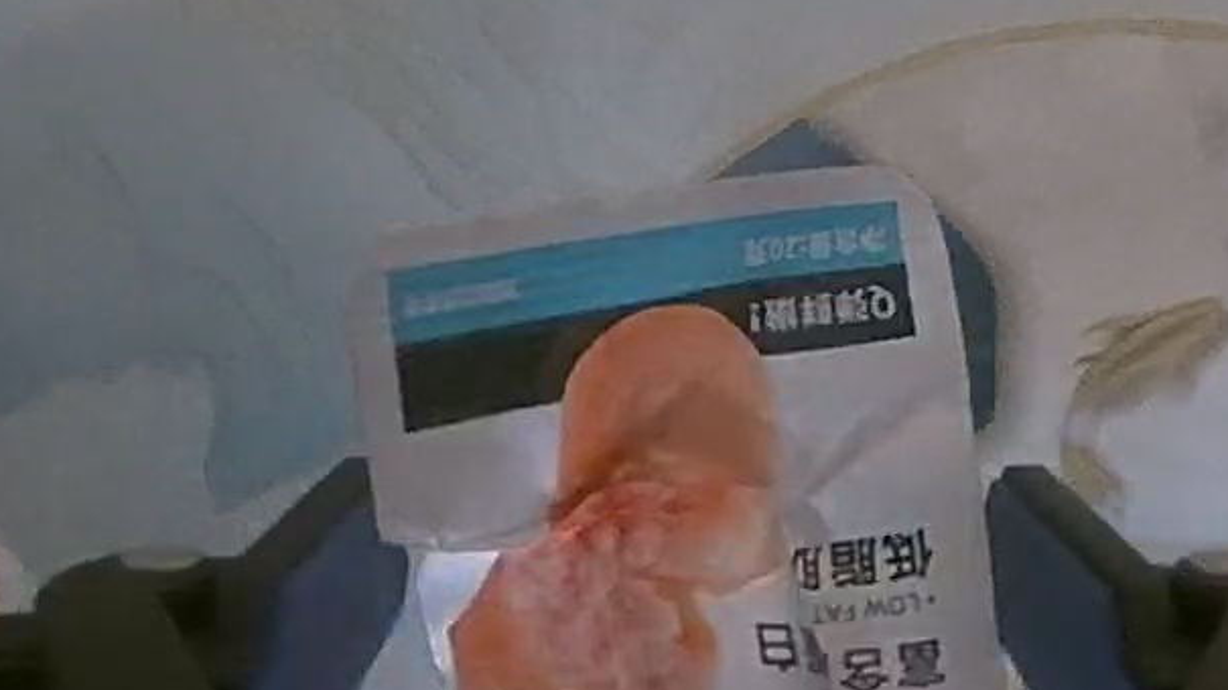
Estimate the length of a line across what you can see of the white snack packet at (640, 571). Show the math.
Actual span ≈ 5.3 cm
Edges: (420, 600), (980, 527)
Apparent span = √((980 - 420)² + (600 - 527)²) = 565 px
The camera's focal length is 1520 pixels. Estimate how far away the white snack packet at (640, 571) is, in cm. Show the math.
Depth = focal length × actual span / apparent span = 1520 × 5.3 / 565 = 14.3 cm
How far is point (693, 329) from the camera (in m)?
0.144
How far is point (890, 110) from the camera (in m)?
0.299
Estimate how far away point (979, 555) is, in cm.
13.9
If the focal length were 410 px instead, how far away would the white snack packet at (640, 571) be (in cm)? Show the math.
Depth = focal length × actual span / apparent span = 410 × 5.3 / 565 = 3.8 cm
